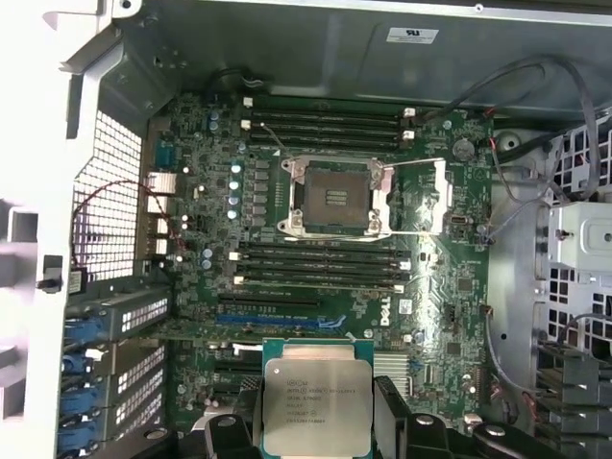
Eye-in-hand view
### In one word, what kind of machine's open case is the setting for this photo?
Computer

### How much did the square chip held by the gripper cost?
Can't tell from the photo.

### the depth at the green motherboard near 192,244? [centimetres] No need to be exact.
Roughly 34 centimeters from the viewpoint.

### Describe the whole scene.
The camera looks down into an open grey computer case with a green Dell motherboard inside. Black gripper fingers at the bottom hold a square metal-topped processor, and the socket on the board is open and empty. Memory slots run above and below the socket, with cables along the right side and a mesh vent on the left.

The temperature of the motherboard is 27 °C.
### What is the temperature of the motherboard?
The motherboard is at 27 °C.

